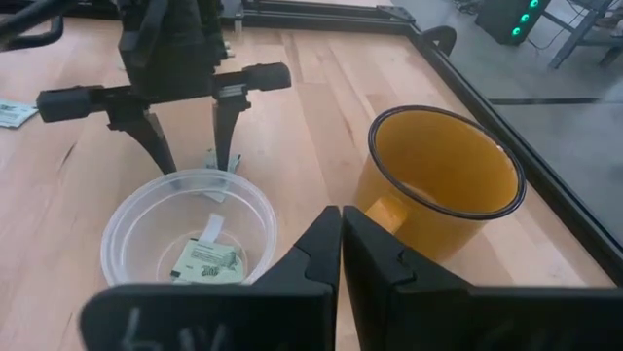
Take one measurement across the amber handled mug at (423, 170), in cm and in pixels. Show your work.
Physical size ≈ 9.6 cm
Edges: (370, 130), (488, 219)
Apparent size = sqrt((488 - 370)^2 + (219 - 130)^2) = 148 px
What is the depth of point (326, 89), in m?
0.43
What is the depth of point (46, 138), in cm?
30.1
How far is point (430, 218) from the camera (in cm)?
19.7
